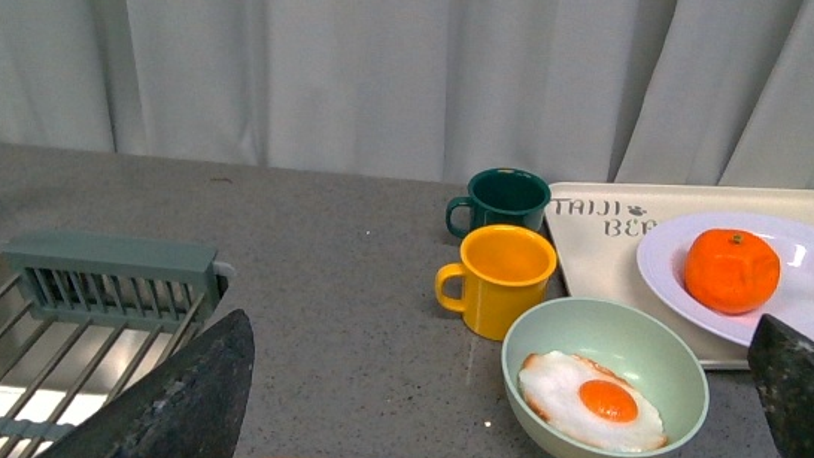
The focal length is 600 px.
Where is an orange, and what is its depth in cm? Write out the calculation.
Pixel: (732, 267)
Edge pixels: (729, 314), (735, 230)
Size in pixels = √((735 - 729)² + (314 - 230)²) = 84 px
Physical size ≈ 7.4 cm
Distance from the camera = focal length × physical size / size in pixels = 600 × 7.4 / 84 = 52.9 cm
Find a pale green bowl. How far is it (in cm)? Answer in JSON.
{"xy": [610, 333], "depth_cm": 44.5}
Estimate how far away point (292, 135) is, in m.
0.683
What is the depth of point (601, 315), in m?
0.445
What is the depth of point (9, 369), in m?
0.485
